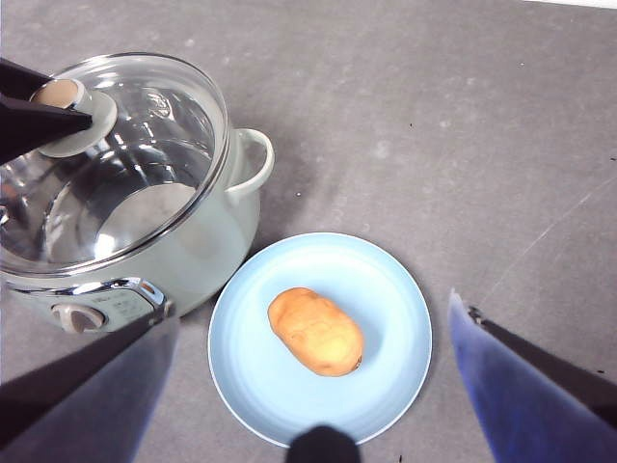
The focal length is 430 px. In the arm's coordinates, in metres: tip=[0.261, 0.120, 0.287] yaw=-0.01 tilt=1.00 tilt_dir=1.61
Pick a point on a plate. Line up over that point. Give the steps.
Plate: at (386, 290)
Where the gripper would land: (337, 457)
Error right in the image: about 0.051 m
Error up in the image: about 0.141 m
Image right, in the arm's axes = (cos(yaw), sin(yaw)) = (cos(-0.01), sin(-0.01)) = (1.000, -0.010)
Image up, in the arm's axes = (-sin(yaw), cos(yaw)) = (0.010, 1.000)
Move = error right * image right + error up * image up = 0.051 * (1.000, -0.010) + 0.141 * (0.010, 1.000) = (0.052, 0.140) m
Goal = tip + move = (0.261, 0.120) + (0.052, 0.140) = (0.313, 0.260) m
Distance to move = sqrt(0.052^2 + 0.140^2) = 0.149 m
Lined up to begin with (within 0.02 m)? 0.149 >= 0.02, so no
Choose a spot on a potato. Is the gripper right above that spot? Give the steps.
Potato: at (315, 331)
Where the gripper would land: (337, 457)
Error right in the image: about -0.014 m
Error up in the image: about 0.083 m
Image right, in the arm's axes = (cos(yaw), sin(yaw)) = (cos(-0.01), sin(-0.01)) = (1.000, -0.010)
Image up, in the arm's axes = (-sin(yaw), cos(yaw)) = (0.010, 1.000)
Move = error right * image right + error up * image up = -0.014 * (1.000, -0.010) + 0.083 * (0.010, 1.000) = (-0.013, 0.083) m
Goal = tip + move = (0.261, 0.120) + (-0.013, 0.083) = (0.248, 0.203) m
Distance to move = sqrt((-0.013)^2 + 0.083^2) = 0.084 m
Lined up (within 0.02 m)? 0.084 >= 0.02, so no
